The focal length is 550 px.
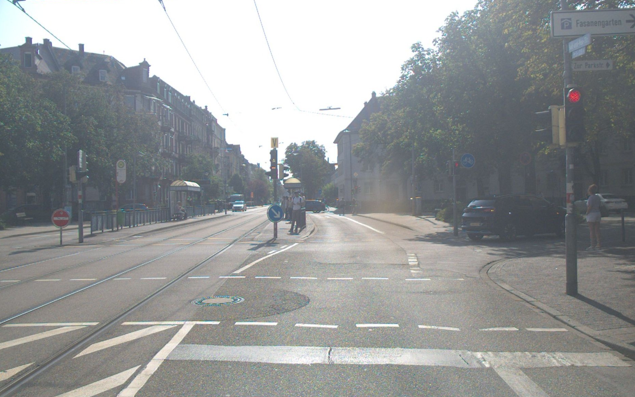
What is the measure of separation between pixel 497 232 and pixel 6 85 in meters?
32.7

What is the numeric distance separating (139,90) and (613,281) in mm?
71178

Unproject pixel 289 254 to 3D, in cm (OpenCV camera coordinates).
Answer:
(-78, 147, 1518)

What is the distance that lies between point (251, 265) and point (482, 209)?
31.0 ft

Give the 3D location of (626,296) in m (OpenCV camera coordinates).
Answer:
(4.53, 1.36, 8.07)

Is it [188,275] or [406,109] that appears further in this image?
[406,109]

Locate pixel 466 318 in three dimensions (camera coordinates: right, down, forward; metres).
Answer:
(1.91, 1.46, 7.08)

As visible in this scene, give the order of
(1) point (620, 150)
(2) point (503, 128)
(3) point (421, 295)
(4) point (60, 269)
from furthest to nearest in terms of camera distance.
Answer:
(1) point (620, 150) → (2) point (503, 128) → (4) point (60, 269) → (3) point (421, 295)

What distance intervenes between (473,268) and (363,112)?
68.6 metres

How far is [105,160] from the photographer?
4581cm

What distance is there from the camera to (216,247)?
18.3m

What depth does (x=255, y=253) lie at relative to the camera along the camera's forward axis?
51.6 ft

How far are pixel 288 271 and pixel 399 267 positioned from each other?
8.49 feet

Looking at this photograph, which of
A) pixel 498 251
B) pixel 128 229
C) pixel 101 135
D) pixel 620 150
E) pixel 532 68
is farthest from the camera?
pixel 620 150

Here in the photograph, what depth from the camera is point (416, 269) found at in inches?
476

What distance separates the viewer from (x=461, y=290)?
9190mm

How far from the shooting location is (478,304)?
7965 millimetres

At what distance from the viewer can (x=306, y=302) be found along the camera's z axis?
8.07m

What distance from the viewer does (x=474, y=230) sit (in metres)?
18.9

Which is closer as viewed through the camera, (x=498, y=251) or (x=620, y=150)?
(x=498, y=251)

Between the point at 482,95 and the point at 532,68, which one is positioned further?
the point at 482,95

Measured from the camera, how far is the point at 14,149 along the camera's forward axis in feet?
111

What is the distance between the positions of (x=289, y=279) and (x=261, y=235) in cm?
1253
